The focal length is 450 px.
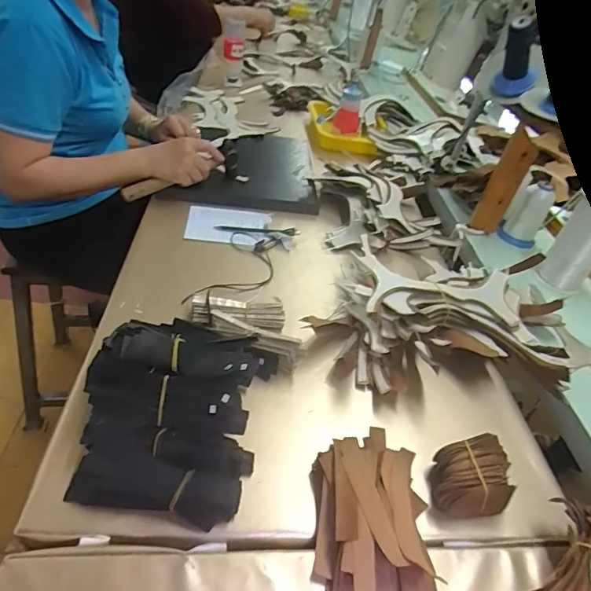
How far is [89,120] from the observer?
762mm

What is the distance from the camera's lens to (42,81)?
66.5cm

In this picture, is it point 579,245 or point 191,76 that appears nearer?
point 579,245

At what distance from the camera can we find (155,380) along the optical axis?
438 mm

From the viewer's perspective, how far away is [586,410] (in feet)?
1.803

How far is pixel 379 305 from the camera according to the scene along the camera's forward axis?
578 millimetres

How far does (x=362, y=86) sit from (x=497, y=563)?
1.404 meters

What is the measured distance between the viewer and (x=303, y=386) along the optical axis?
1.752ft

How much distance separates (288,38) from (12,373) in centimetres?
148.1

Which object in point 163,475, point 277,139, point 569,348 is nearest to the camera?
point 163,475

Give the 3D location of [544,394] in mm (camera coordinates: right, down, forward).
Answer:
(297, 119, 538)

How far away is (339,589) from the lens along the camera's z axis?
36.3 cm

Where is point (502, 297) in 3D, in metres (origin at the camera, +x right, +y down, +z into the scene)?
(0.292, 0.003, 0.634)

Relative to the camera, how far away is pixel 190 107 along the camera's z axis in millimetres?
1090

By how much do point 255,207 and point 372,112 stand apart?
50.5 centimetres

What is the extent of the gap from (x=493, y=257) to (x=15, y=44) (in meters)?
0.802

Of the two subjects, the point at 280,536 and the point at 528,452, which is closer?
the point at 280,536

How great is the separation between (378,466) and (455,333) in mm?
232

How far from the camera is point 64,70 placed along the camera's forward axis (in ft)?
2.180

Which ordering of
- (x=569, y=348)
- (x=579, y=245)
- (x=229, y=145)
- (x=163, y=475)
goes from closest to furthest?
(x=163, y=475) → (x=569, y=348) → (x=579, y=245) → (x=229, y=145)

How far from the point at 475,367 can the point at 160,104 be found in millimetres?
1297

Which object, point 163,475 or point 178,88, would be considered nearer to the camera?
point 163,475

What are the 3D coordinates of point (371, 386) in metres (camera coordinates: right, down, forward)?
(0.092, 0.111, 0.548)
